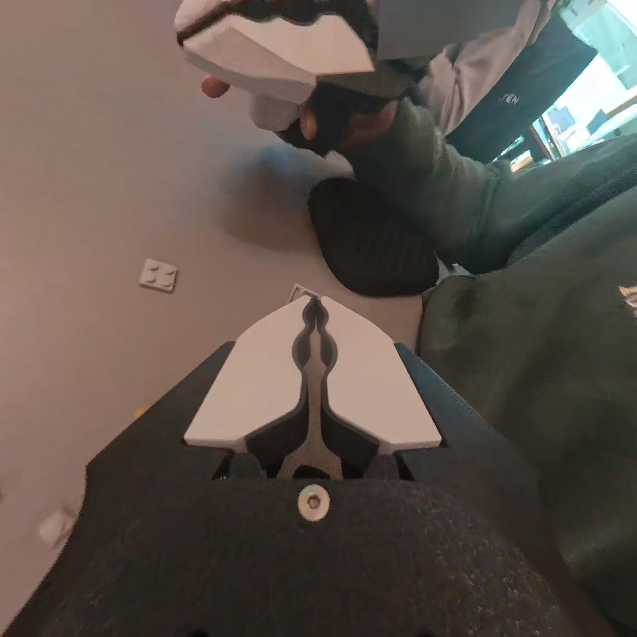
depth from camera for the grey table at (86, 172)
[centimetres] Roughly is fine. Answer in JSON.
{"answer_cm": 15}

Compute the depth of the surface at (592, 289) in camera coordinates. [centimetres] Roughly is fine. Answer in JSON.
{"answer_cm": 21}

What's the spatial distance between the small grey four-stud plate at (158, 275) and the grey table at (86, 172)? [centimetres] Roughly is fine. Answer in JSON.
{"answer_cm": 7}

Which one's nearer, the small grey four-stud plate at (158, 275) or the surface at (620, 338)? Answer in JSON.
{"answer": "small grey four-stud plate at (158, 275)"}

